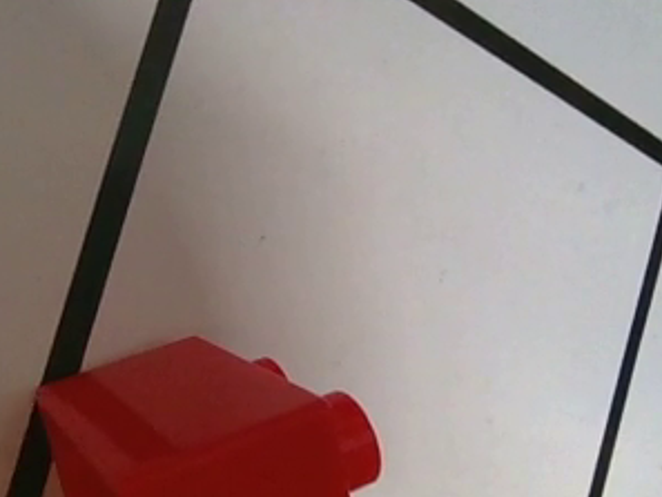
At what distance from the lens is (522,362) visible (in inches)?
5.47

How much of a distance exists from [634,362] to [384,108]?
0.07 meters

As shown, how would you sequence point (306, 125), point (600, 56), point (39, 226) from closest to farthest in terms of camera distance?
1. point (39, 226)
2. point (306, 125)
3. point (600, 56)

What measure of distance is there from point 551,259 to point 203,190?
6.4cm

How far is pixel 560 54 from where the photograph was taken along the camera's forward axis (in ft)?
0.46

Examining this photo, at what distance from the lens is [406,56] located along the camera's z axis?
121mm

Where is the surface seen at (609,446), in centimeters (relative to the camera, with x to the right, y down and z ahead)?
(4.8, 3.4, 15.5)

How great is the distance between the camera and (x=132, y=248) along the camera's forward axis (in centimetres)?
9.7

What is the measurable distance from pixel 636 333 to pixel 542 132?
4.3 centimetres

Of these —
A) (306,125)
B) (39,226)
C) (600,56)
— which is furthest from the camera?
(600,56)

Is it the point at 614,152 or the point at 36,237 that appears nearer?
the point at 36,237

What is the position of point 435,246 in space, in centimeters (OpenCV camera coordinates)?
(1.5, 0.0, 12.6)

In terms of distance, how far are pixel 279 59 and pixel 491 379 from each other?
5.9 centimetres

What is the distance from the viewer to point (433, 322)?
0.13 metres

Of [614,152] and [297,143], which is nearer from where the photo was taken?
[297,143]

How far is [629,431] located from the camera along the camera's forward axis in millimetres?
158

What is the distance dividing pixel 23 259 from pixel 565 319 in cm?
8.9

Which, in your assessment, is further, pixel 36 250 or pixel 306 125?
pixel 306 125

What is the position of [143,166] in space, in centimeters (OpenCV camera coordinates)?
(-2.1, -0.9, 9.8)

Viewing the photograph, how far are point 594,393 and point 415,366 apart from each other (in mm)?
42

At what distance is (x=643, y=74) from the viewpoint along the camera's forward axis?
15.3 cm

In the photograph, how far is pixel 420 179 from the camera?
0.12m

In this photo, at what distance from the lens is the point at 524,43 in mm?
135
